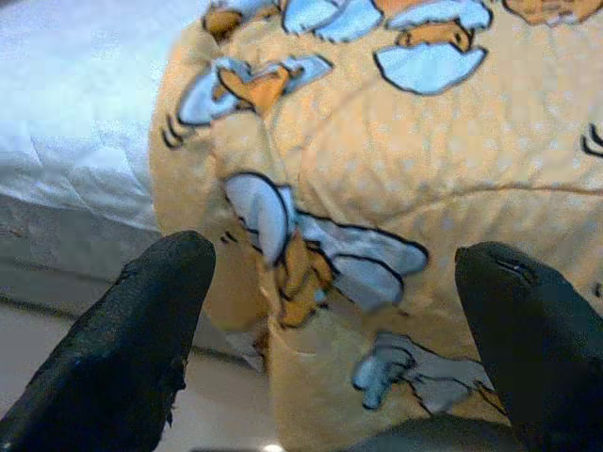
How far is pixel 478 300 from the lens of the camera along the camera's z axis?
0.090 meters

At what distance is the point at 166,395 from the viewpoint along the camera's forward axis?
7.2 centimetres

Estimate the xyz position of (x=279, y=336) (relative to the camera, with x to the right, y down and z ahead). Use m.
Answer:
(-0.030, 0.132, 0.461)

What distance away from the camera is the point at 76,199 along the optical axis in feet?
1.960

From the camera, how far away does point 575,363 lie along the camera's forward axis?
6.0cm

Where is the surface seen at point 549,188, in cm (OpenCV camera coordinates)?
(22.3, -3.4, 34.6)

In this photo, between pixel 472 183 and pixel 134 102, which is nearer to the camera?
pixel 472 183

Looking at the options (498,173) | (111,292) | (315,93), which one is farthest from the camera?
(315,93)

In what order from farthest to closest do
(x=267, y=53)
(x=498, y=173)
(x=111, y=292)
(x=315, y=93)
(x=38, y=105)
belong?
(x=38, y=105)
(x=267, y=53)
(x=315, y=93)
(x=498, y=173)
(x=111, y=292)

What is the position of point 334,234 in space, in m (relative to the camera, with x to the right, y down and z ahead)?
(0.032, 0.008, 0.426)

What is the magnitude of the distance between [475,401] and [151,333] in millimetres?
629

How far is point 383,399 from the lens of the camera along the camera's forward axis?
57.9 cm

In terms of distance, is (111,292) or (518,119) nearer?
(111,292)

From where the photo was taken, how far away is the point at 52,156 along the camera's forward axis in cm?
58.2

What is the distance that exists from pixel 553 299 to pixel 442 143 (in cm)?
34.2

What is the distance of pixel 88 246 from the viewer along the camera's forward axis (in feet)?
2.305

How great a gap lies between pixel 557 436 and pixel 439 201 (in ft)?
1.093

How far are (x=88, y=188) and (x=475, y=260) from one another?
2.004 feet

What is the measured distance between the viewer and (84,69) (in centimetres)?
68.0

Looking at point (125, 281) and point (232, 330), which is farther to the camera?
point (232, 330)

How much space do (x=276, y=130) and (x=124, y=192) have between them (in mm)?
264

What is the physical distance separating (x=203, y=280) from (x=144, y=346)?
0.031 m

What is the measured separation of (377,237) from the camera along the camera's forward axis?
410 mm
